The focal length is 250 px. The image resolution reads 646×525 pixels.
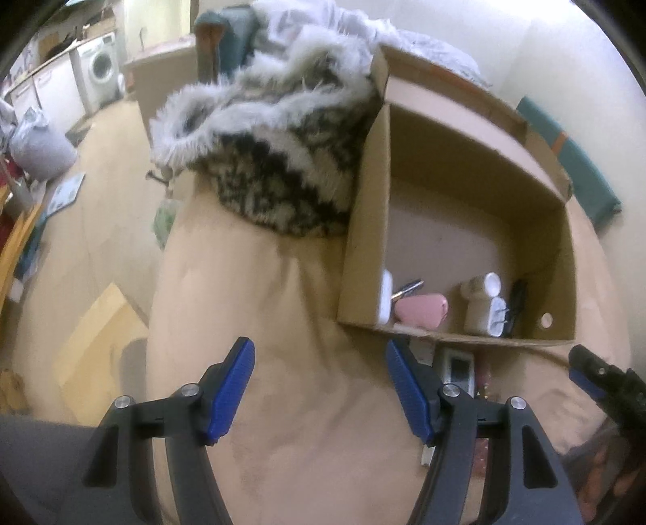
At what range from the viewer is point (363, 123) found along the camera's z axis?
238 mm

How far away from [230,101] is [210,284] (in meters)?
0.227

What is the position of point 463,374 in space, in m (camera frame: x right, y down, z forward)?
(0.146, 0.101, 0.209)

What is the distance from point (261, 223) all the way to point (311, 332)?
12.9 centimetres

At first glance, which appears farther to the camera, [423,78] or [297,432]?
[423,78]

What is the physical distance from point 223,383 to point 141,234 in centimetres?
95.2

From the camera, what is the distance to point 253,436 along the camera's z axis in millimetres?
165

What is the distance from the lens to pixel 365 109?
227 millimetres

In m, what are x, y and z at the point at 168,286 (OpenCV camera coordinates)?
(-0.154, 0.012, 0.218)

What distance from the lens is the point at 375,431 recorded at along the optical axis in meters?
0.183

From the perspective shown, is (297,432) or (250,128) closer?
(297,432)

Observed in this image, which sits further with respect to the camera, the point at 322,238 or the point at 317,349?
the point at 322,238

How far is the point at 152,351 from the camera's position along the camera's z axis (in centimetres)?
18.3

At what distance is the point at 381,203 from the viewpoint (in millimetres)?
156

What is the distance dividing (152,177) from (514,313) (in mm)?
1294

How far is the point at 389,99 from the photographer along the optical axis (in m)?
0.172

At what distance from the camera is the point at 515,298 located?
0.851 ft

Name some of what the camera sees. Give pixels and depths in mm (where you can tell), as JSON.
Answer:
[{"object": "furry black-and-white blanket", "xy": [275, 133], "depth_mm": 220}, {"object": "white remote control", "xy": [458, 370], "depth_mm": 211}, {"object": "washing machine", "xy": [101, 67]}, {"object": "pink pouch", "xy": [420, 309], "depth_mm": 230}, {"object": "white bottle", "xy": [483, 287], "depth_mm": 219}, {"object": "wooden floor", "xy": [97, 210]}]
